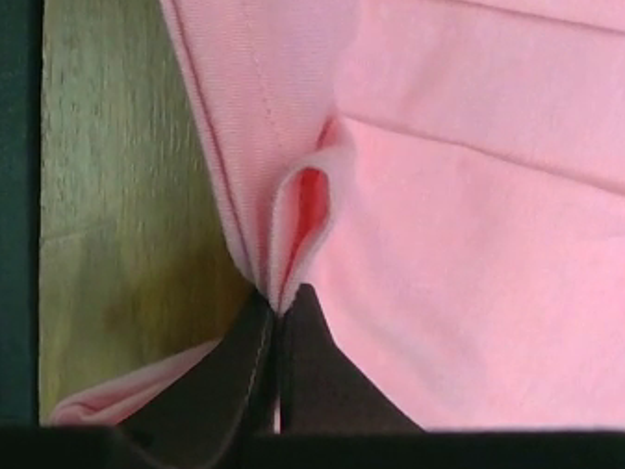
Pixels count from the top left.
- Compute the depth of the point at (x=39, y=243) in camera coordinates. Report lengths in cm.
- I'd say 19.8 cm.
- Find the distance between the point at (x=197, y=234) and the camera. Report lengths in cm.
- Around 20.2 cm.
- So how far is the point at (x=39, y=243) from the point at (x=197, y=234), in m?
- Close to 0.042 m.
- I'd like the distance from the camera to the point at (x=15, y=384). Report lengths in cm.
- The point at (x=15, y=384) sits about 21.4 cm away.
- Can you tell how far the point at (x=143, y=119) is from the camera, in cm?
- It's roughly 18.8 cm from the lens.
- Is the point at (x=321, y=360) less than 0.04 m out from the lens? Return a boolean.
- False
